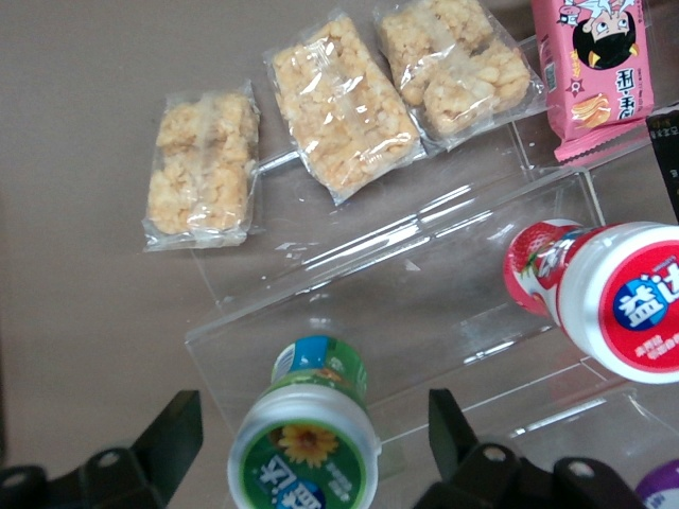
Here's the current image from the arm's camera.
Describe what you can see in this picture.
Your gripper is over a clear plastic rack holding wrapped snacks and small plastic tubs, on a brownish-grey surface.
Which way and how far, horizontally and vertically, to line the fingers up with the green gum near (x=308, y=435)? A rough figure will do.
left by 3 mm / down by 9 mm
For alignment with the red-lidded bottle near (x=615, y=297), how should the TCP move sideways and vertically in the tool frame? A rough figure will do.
right by 101 mm / up by 41 mm
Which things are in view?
Wrapped crispy snacks, a pink packet, plastic tubs, a clear rack, black gripper fingers
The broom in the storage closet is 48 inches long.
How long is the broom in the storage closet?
48 inches
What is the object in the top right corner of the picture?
It is a pink snack packet with a cartoon face on it.
